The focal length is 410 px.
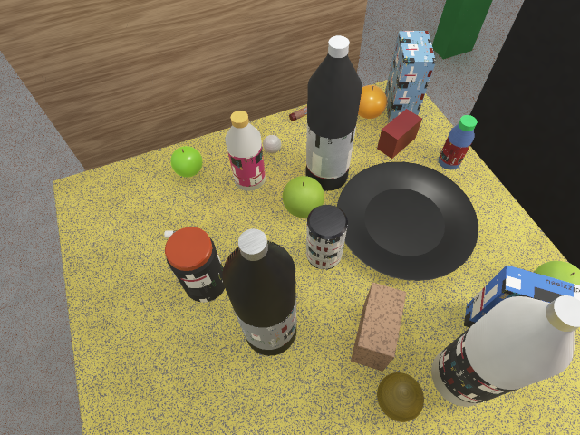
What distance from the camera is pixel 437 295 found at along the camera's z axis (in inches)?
28.14

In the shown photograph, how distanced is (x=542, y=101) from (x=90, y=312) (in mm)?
1133

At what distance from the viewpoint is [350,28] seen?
1.162 m

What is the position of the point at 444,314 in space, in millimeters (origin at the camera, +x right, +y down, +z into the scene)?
(263, 166, 697)

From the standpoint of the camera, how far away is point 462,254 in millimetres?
736

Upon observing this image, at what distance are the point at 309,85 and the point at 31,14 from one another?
61.6 centimetres

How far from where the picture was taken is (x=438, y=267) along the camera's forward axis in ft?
2.381

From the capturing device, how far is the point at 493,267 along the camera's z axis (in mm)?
741

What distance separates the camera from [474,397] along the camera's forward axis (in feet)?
1.828

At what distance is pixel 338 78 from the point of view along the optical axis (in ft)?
2.032

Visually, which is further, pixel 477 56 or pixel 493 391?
pixel 477 56

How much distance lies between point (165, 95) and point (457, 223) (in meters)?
0.807

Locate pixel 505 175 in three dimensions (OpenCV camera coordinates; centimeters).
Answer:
(65.5, -12.8, 124.6)

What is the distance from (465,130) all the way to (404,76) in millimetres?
164

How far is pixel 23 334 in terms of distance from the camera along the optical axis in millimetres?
1570

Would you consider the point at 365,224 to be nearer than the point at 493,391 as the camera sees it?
No

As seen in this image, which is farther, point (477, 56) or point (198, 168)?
point (477, 56)
